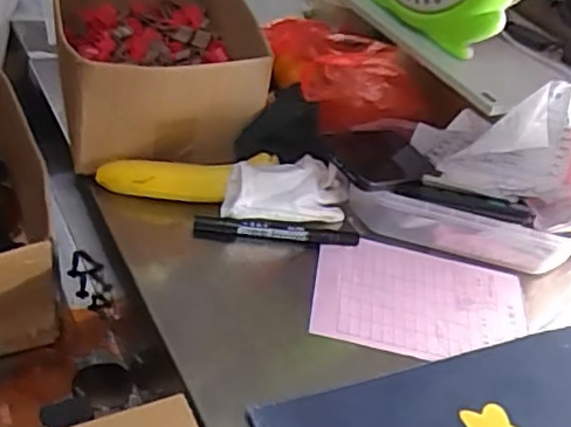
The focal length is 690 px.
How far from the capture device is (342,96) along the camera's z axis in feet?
2.443

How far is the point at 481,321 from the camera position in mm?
663

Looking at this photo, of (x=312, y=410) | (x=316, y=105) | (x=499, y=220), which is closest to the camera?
(x=312, y=410)

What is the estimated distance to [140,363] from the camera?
30.52 inches

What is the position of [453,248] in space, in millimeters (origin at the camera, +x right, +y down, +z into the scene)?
(174, 37, 728)

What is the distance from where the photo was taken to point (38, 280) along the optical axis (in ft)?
2.121

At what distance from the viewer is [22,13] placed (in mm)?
1012

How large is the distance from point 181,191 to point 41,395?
25.5cm

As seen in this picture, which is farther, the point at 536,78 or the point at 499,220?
the point at 536,78

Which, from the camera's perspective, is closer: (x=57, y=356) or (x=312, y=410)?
(x=312, y=410)

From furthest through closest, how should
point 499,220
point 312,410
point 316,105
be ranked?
point 316,105, point 499,220, point 312,410

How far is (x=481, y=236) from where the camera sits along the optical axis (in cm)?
70.4

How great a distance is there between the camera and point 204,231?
2.320 feet

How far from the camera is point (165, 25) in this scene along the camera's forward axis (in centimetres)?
91.9

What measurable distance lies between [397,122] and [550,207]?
0.626 ft

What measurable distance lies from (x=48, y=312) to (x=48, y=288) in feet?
0.108

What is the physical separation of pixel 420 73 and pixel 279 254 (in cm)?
25.0

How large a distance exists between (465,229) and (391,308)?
0.384 ft

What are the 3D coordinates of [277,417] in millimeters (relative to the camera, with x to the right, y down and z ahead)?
(-6, 159, 535)

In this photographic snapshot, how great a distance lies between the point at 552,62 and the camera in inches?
31.20

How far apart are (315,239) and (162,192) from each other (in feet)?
0.550

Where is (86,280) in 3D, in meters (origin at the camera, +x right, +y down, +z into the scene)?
(-0.237, 0.079, 0.805)

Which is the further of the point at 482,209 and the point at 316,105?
the point at 316,105
